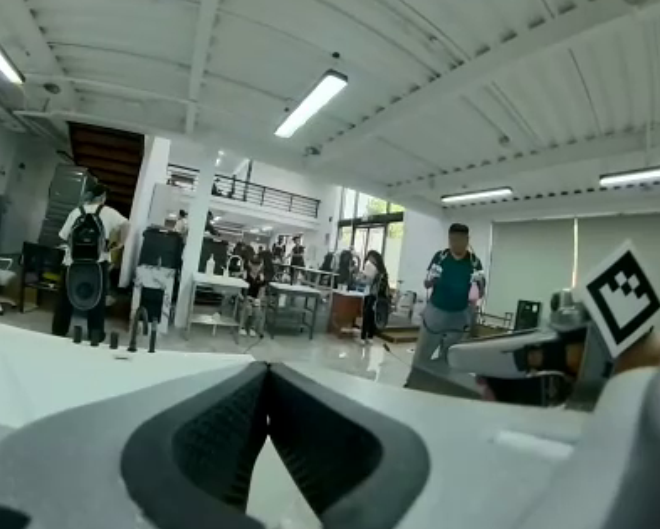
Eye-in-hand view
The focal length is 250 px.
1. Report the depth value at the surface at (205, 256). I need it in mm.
3314
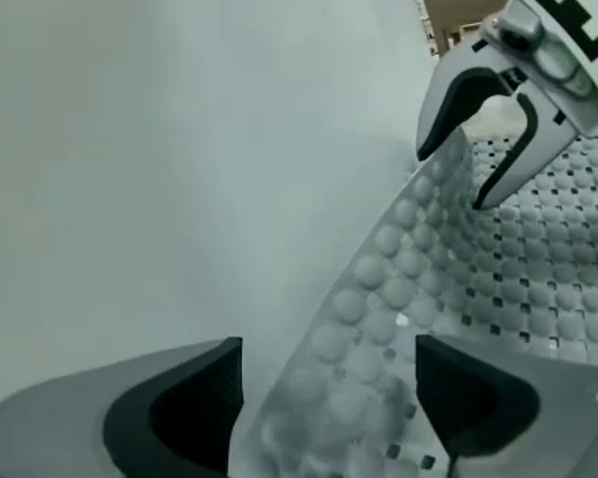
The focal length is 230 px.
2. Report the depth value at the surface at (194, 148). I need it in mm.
113
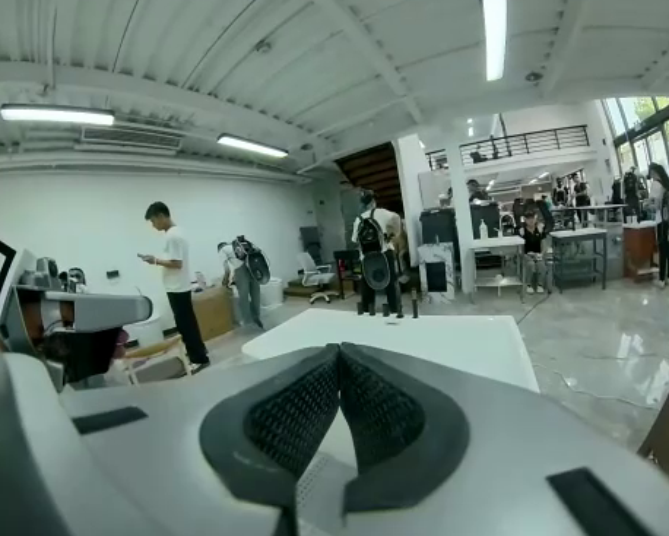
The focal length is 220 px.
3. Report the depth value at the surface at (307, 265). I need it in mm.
4178
